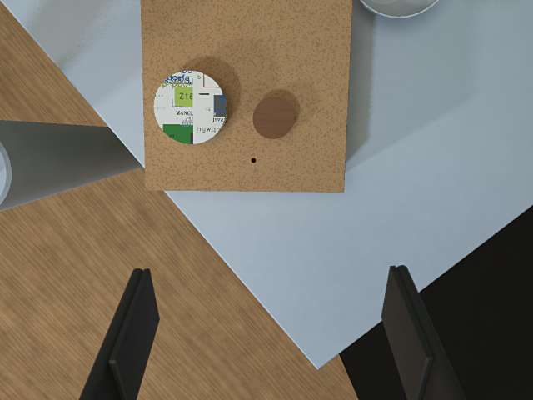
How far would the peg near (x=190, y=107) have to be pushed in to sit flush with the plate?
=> Approx. 21 mm
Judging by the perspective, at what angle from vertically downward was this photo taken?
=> Approx. 9 degrees
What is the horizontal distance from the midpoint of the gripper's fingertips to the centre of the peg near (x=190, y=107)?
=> Approx. 76 mm
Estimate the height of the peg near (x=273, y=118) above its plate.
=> Approx. 11 mm
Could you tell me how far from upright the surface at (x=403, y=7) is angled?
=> Approx. 34 degrees
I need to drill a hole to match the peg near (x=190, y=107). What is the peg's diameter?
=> Approx. 51 mm
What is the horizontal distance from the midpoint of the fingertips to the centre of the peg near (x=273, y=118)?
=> Approx. 57 mm
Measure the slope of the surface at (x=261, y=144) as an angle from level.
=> Approx. 0 degrees
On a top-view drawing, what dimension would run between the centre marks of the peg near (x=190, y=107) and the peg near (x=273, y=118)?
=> Approx. 60 mm
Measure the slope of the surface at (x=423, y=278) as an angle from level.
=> Approx. 0 degrees
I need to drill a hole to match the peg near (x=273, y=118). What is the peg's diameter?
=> Approx. 31 mm
